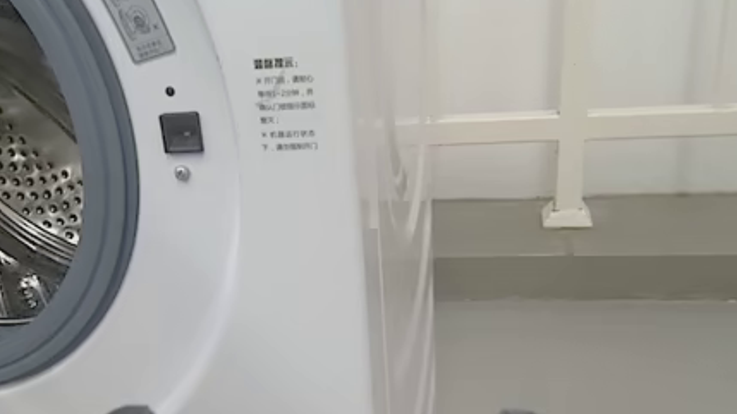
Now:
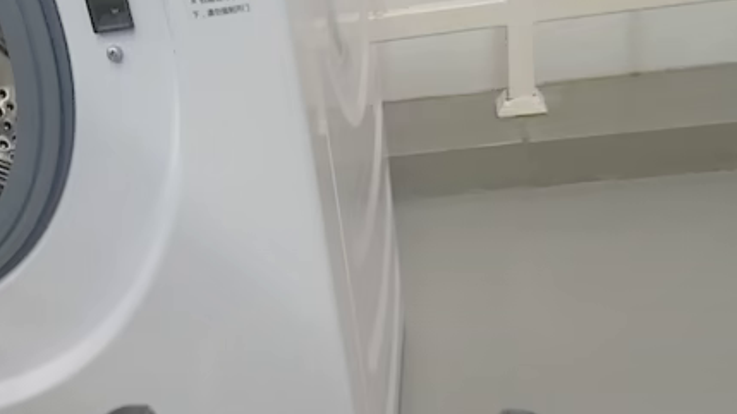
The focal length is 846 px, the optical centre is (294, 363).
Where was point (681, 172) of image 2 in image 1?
[723, 298]
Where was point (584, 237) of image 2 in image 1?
[622, 356]
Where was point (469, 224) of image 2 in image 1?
[507, 331]
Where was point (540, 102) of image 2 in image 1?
[585, 216]
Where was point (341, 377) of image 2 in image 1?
out of view
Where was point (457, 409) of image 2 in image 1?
out of view
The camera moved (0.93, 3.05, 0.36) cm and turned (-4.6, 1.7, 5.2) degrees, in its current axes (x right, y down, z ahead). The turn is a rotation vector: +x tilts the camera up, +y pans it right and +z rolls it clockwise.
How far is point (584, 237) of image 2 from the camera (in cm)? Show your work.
In image 1: (622, 356)
Lens distortion: small
Corrected for the turn = (622, 356) rotated by (4.6, -1.7, -5.2) degrees = (590, 260)
Disparity in y = 260 - 237 = 23 px
Pixels from centre = 260 - 363 = -103 px
Depth = (focal length · move down - pixels from centre · move ahead) / disparity = (846 · 3.05 - (-103) · 0.36) / 23 = (2580.3 - (-37.08)) / 23 = 2617.38 / 23 = 113.8 cm
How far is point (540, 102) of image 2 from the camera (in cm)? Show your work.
In image 1: (585, 216)
Lens distortion: small
Corrected for the turn = (585, 216) rotated by (4.6, -1.7, -5.2) degrees = (545, 122)
Disparity in y = 122 - 102 = 20 px
Pixels from centre = 122 - 363 = -241 px
Depth = (focal length · move down - pixels from centre · move ahead) / disparity = (846 · 3.05 - (-241) · 0.36) / 20 = (2580.3 - (-86.76)) / 20 = 2667.06 / 20 = 133.4 cm
